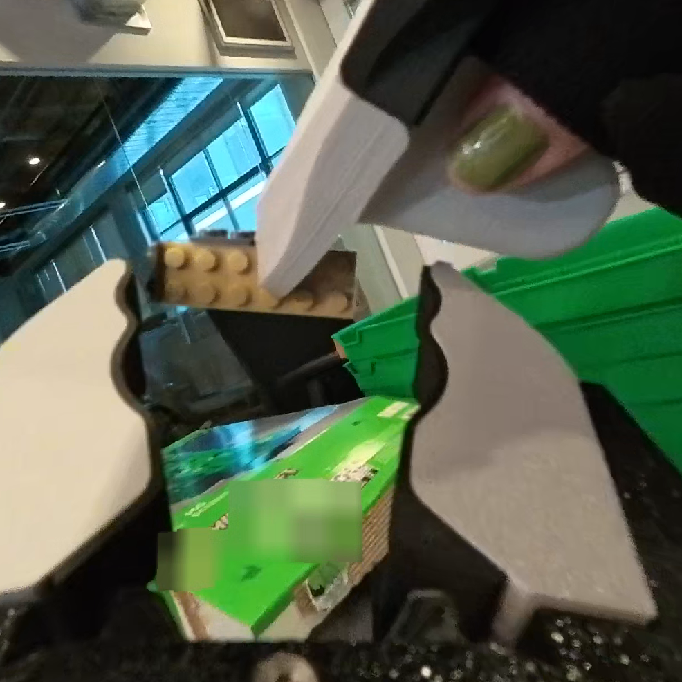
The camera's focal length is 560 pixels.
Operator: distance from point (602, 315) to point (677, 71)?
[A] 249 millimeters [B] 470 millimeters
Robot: A
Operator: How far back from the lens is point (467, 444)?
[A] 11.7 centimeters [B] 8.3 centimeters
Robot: B
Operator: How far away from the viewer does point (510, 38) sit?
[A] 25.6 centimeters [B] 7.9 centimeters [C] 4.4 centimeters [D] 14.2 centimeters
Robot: B
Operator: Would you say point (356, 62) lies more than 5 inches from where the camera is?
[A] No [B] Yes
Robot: A
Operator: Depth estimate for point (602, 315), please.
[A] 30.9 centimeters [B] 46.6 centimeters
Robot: A
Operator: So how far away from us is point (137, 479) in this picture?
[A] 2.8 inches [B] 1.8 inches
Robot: A
